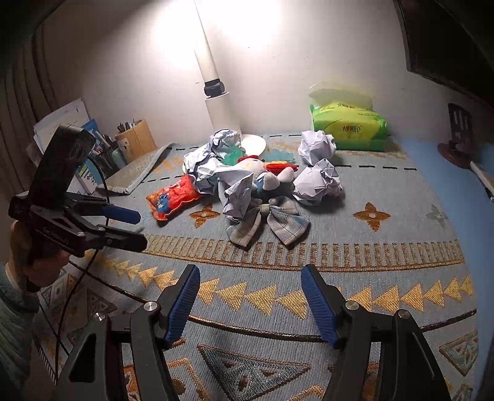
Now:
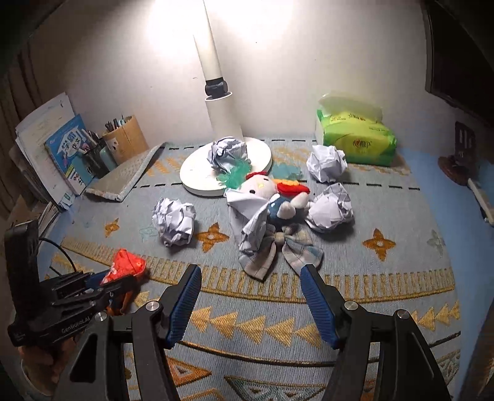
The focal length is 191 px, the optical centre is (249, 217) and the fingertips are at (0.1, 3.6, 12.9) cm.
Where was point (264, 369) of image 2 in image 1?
[240, 340]
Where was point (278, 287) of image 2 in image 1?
[261, 255]
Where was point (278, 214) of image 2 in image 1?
[263, 186]
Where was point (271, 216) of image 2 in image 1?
[258, 191]
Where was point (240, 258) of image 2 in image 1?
[227, 229]
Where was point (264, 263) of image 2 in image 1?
[248, 232]
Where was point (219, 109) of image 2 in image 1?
[218, 108]
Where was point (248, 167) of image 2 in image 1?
[241, 154]
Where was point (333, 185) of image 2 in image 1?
[320, 162]
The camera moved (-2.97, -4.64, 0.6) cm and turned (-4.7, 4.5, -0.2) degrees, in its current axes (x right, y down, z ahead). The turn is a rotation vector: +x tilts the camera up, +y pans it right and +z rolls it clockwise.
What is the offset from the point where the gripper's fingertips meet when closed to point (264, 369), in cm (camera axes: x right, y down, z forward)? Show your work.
Same point in image 1: (240, 340)
Lens distortion: too large to triangulate
Depth: about 12.3 cm
Right of the camera: about 1.3 cm
Down from the camera: about 12.9 cm
From the fingertips = (right, down, depth) - fingertips = (1.3, 12.9, 12.3) - (0.1, 3.6, 12.9) = (1.2, 9.3, -0.6) cm
If I closed now, would that point be between the fingertips? no
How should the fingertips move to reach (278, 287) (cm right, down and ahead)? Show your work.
Same point in image 1: (261, 255)
Lens distortion: too large to triangulate
Depth: about 17.2 cm
Right of the camera: about 2.8 cm
Down from the camera: about 6.7 cm
From the fingertips = (right, down, depth) - fingertips = (2.8, 6.7, 17.2) - (0.1, 3.6, 12.9) = (2.7, 3.1, 4.3) cm
If I closed now, would that point be between the fingertips? no
